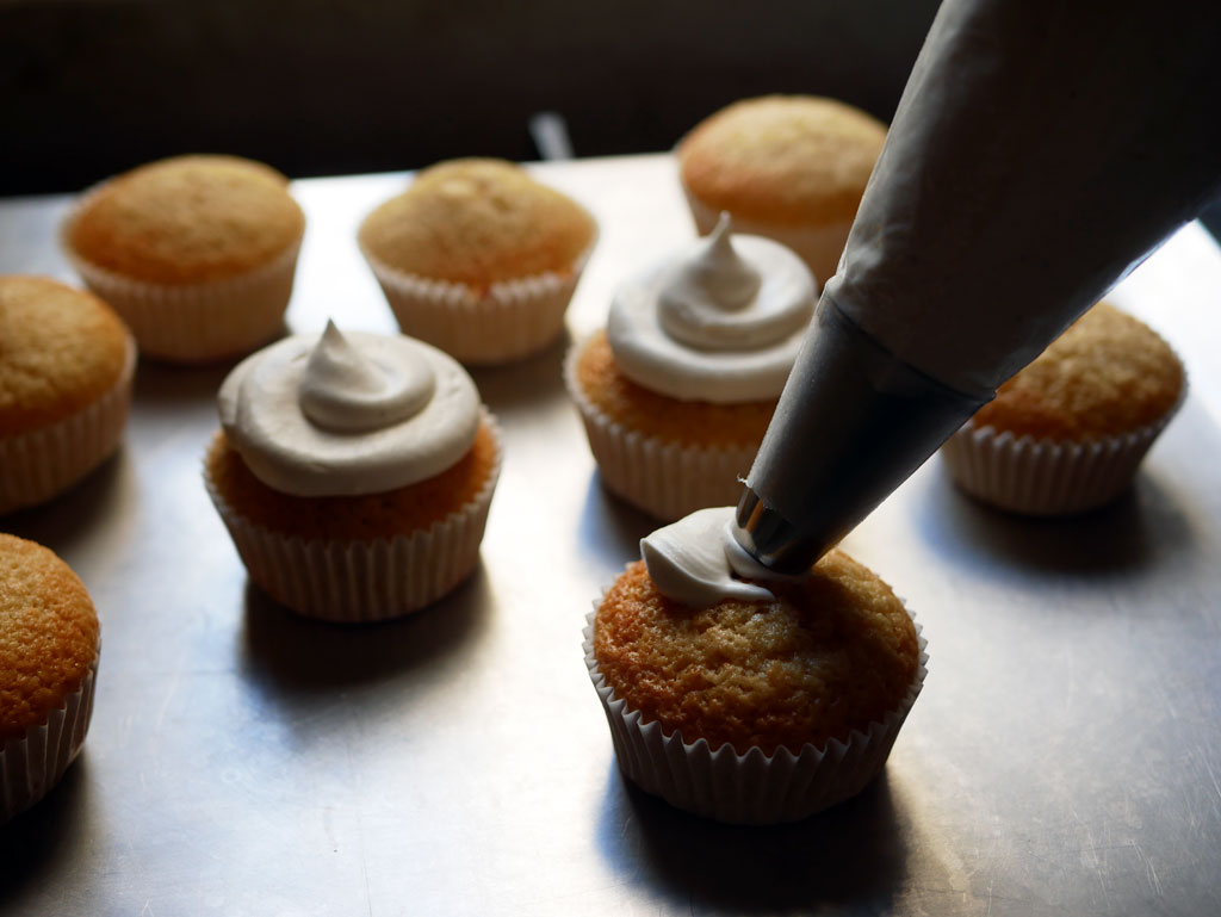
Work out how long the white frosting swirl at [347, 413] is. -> 60mm, roughly.
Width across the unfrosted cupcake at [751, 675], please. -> 68mm
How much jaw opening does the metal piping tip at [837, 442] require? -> It measures about 27mm.
